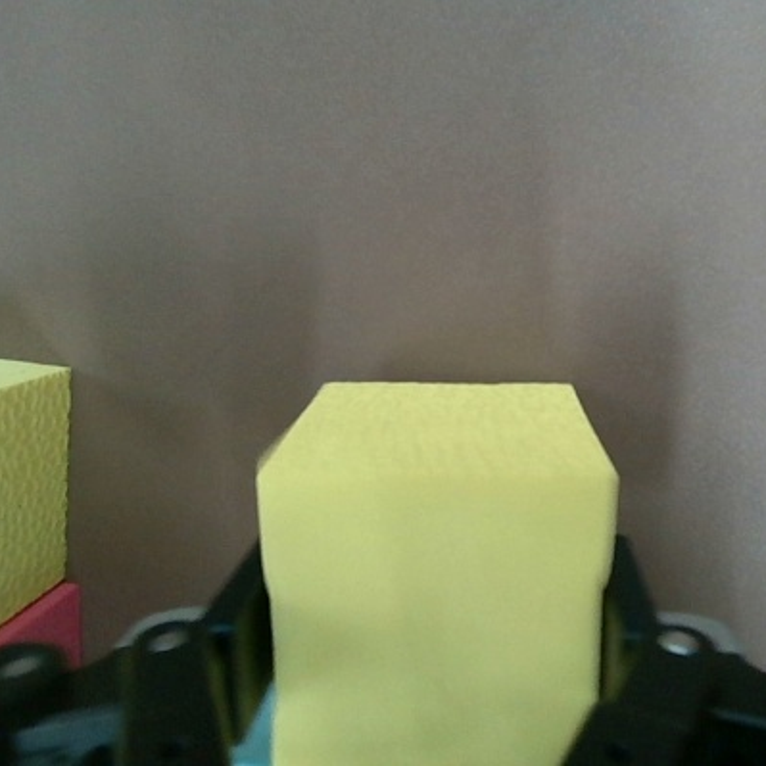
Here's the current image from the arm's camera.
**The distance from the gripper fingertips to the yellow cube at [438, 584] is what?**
4.1 centimeters.

